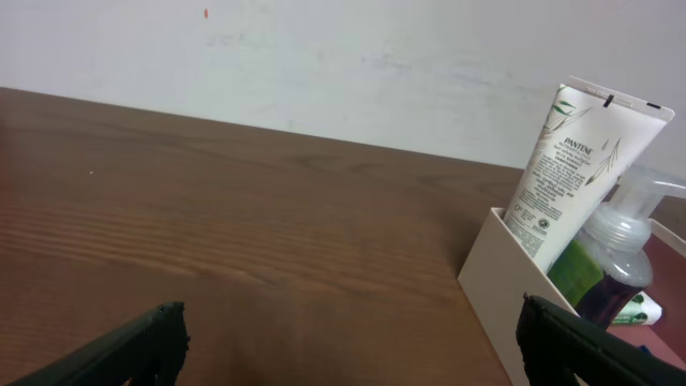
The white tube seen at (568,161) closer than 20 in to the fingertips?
yep

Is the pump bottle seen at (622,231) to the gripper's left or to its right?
Confirmed: right.

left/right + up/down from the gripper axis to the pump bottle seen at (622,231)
Shift 20.7 cm right and 6.5 cm down.

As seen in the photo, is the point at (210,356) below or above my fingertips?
In the photo, the point at (210,356) is below the fingertips.

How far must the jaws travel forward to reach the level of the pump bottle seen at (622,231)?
14.8 cm in the pointing direction.

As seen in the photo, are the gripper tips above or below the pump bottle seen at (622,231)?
The gripper tips appear below the pump bottle seen at (622,231) in the photo.

